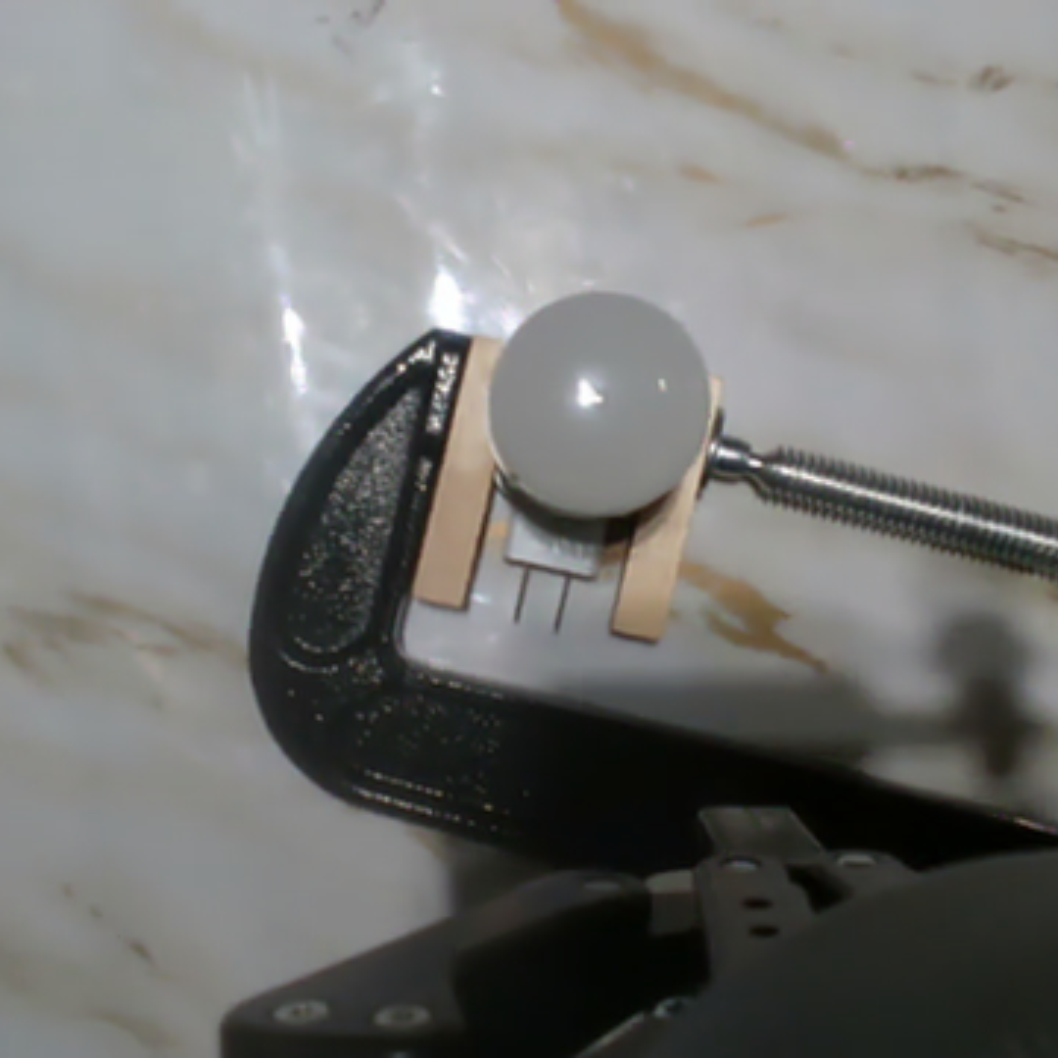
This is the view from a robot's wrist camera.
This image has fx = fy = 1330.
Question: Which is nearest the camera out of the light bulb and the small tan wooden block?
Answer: The light bulb.

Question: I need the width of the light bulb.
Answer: About 4.7 centimetres.

